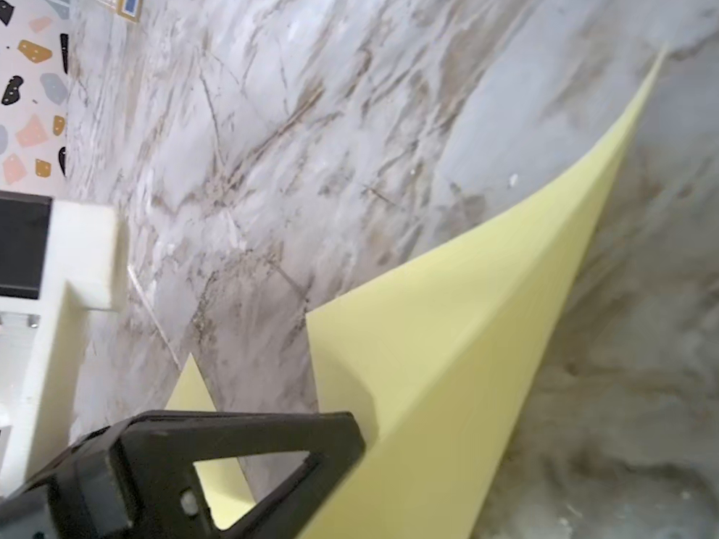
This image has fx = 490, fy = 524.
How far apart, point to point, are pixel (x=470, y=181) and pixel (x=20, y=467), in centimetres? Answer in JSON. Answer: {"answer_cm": 15.5}
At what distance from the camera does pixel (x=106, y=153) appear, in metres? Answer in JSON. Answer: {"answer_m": 0.429}
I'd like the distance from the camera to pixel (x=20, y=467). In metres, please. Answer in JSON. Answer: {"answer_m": 0.115}
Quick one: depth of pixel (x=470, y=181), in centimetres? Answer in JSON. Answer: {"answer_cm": 16.6}
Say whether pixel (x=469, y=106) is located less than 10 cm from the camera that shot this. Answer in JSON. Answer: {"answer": false}
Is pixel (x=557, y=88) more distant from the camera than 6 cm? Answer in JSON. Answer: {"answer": true}
